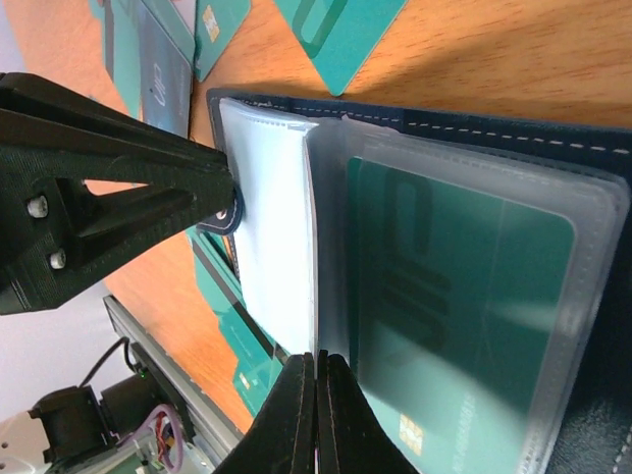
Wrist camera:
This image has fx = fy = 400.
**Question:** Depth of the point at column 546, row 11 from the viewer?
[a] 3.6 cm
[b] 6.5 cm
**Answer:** [b]

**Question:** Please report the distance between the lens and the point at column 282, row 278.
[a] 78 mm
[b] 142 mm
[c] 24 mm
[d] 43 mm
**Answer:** [b]

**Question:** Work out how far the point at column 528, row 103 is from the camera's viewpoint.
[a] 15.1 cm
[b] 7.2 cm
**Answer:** [b]

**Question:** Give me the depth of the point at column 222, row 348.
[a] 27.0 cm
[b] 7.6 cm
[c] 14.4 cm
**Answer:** [a]

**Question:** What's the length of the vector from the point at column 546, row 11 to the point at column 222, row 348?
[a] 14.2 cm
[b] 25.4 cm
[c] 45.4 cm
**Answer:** [b]

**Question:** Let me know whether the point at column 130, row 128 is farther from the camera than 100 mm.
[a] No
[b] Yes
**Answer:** [b]

